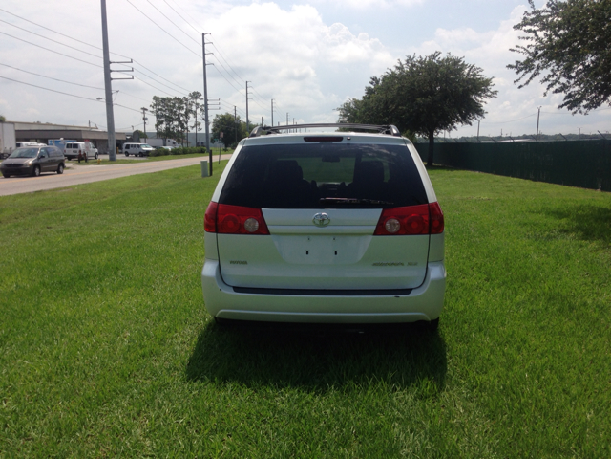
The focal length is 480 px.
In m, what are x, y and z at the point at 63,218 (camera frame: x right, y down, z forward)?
(-5.87, -0.27, 11.62)

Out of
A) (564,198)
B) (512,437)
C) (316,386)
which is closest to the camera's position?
(512,437)

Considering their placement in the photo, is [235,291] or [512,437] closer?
[512,437]

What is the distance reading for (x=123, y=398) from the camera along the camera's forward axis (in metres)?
3.17

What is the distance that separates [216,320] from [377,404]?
1323mm

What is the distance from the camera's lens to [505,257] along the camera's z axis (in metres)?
6.72

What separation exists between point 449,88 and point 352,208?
37.3 meters

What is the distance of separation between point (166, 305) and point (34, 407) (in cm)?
190

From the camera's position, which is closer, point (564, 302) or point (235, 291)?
point (235, 291)

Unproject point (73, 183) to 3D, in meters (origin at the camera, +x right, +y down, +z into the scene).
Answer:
(-11.30, -2.26, 23.38)

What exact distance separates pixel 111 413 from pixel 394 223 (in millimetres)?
2238

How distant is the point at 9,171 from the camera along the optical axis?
26.6 m

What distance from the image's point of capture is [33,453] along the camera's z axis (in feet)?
8.63

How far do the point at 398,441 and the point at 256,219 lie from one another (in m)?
1.71

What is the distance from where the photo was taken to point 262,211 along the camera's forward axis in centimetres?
345

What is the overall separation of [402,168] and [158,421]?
2381mm

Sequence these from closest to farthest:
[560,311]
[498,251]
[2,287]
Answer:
[560,311], [2,287], [498,251]

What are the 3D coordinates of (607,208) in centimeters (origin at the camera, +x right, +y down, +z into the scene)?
(715, -49, 1134)

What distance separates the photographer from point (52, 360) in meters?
3.70

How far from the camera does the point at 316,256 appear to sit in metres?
3.40

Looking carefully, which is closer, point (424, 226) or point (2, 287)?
point (424, 226)

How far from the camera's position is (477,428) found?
2818mm

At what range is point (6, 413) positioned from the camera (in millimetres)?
3018
